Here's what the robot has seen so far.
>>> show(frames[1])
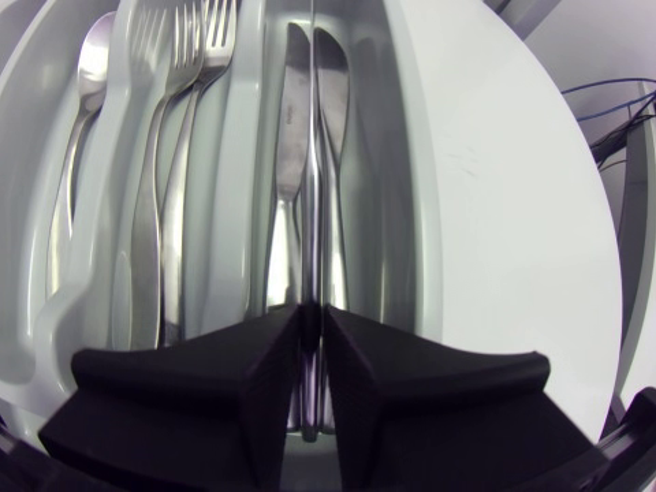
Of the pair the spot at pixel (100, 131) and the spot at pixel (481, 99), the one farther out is the spot at pixel (481, 99).
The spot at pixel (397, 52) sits 10 cm from the camera.
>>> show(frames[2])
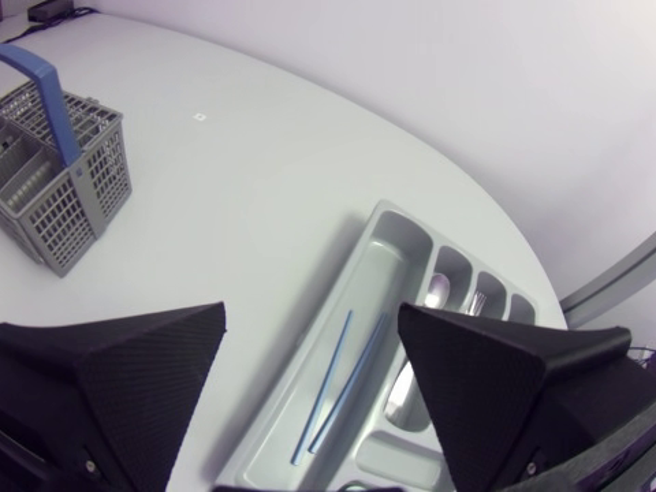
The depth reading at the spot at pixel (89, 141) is 21 cm.
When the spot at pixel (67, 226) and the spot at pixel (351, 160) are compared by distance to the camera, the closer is the spot at pixel (67, 226).
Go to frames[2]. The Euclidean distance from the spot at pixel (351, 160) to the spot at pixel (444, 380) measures 45 cm.
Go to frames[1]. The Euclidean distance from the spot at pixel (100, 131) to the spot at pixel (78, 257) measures 6 cm.
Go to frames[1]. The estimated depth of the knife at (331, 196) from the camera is 13 cm.
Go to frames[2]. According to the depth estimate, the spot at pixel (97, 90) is 40 cm from the camera.
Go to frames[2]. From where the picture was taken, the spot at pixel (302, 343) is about 26 cm away.
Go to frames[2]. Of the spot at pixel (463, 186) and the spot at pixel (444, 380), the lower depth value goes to the spot at pixel (444, 380).
